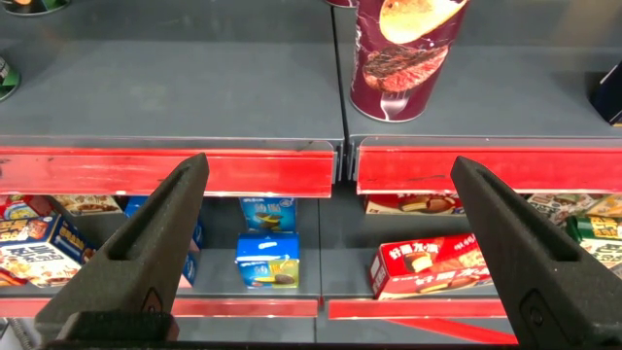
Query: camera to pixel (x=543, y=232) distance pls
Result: Estimated at 8.4 centimetres.
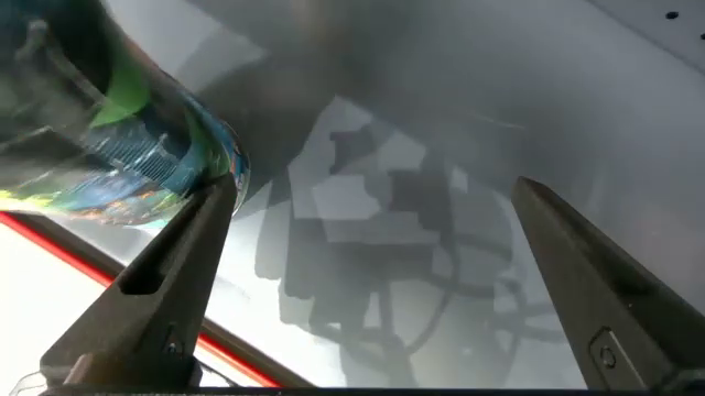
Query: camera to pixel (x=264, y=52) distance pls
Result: Estimated at 22.1 centimetres.
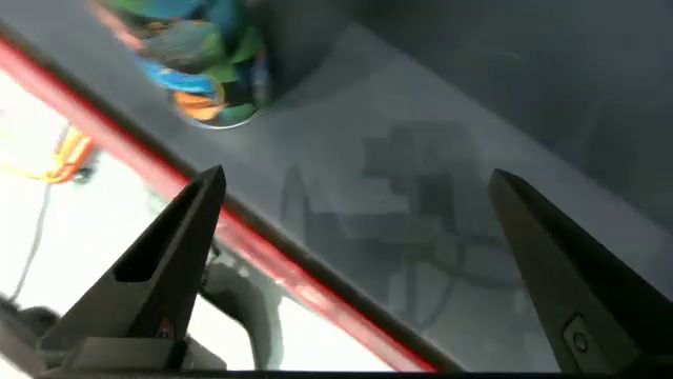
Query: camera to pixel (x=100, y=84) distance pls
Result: Estimated at 22.9 centimetres.
